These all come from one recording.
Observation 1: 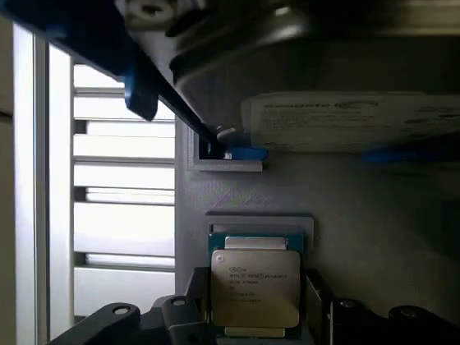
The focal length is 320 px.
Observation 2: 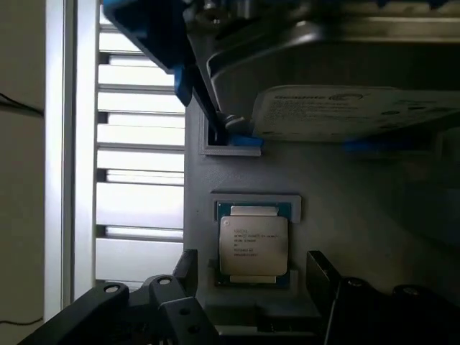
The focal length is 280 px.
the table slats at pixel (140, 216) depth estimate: 19.3 centimeters
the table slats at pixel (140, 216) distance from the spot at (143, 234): 1.3 centimeters
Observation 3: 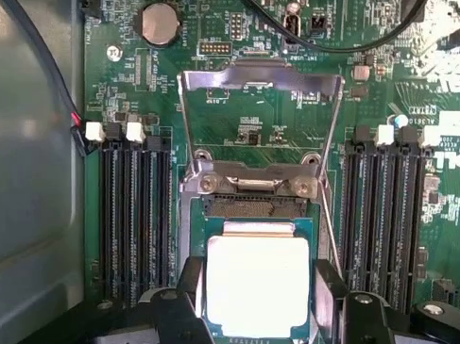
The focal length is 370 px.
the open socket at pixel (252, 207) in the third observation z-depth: 18.7 centimeters
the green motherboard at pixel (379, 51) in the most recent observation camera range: 18.1 centimeters
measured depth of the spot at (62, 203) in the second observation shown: 19.1 centimeters
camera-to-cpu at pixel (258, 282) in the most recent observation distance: 14.2 centimeters
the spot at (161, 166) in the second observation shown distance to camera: 19.0 centimeters
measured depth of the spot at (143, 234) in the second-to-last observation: 19.5 centimeters
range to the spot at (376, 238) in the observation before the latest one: 18.1 centimeters
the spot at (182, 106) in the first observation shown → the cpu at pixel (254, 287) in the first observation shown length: 9.3 centimeters
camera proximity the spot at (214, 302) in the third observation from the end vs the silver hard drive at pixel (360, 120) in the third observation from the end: the silver hard drive at pixel (360, 120) in the third observation from the end
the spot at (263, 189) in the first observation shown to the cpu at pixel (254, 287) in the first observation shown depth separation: 3.3 centimeters
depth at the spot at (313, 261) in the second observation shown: 13.2 centimeters
